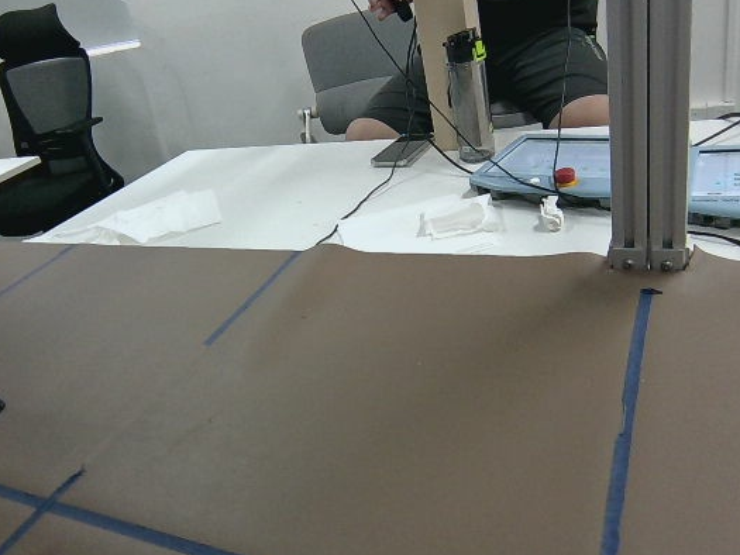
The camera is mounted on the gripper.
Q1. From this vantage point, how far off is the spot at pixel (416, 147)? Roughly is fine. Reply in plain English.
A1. Roughly 1.3 meters from the viewpoint.

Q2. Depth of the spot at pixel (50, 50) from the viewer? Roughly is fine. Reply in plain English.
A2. 2.8 meters, roughly.

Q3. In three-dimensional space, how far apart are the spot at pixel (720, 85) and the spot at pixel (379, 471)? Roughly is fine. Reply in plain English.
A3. Roughly 2.3 meters.

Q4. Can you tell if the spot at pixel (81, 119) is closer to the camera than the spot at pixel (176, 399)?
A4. no

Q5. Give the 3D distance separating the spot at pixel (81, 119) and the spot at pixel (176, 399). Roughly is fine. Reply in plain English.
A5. roughly 2.7 meters

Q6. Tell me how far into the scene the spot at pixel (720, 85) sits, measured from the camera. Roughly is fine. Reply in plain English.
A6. 2.2 meters from the camera.

